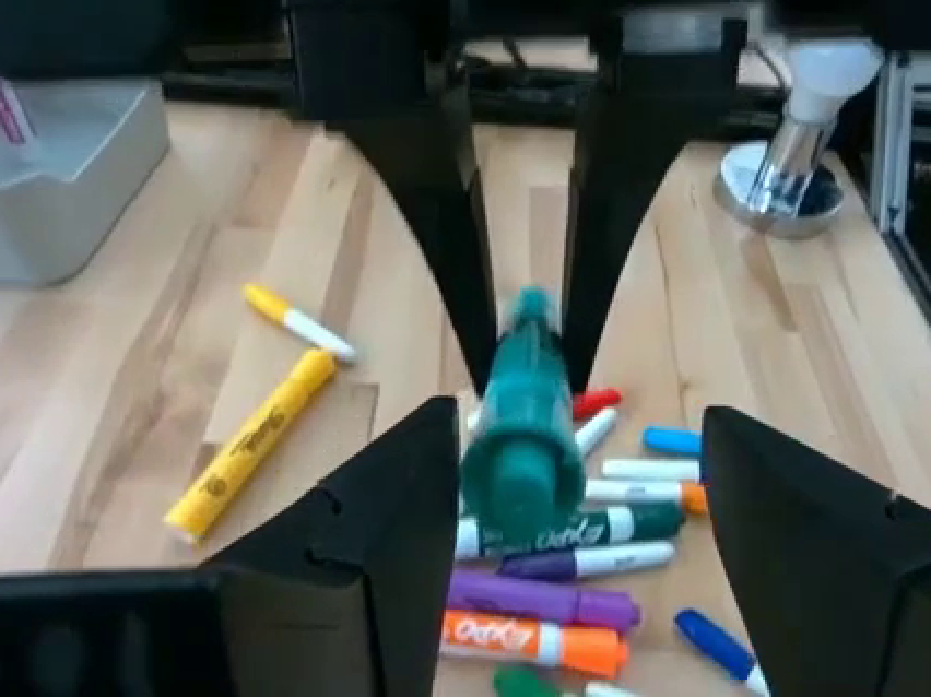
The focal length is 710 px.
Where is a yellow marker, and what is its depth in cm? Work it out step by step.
Location: (193, 514)
Opposite edges: (180, 531), (327, 352)
Size in the image = sqrt((327 - 180)^2 + (531 - 352)^2) = 232 px
Physical size: about 11.7 cm
Distance from the camera = focal length * physical size / size in the image = 710 * 11.7 / 232 = 35.8 cm
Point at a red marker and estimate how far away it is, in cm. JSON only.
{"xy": [7, 108], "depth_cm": 47.6}
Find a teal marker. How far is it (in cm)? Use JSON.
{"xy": [623, 523], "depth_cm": 34.5}
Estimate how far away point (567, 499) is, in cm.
10.4
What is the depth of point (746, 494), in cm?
9.0
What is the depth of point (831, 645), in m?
0.071
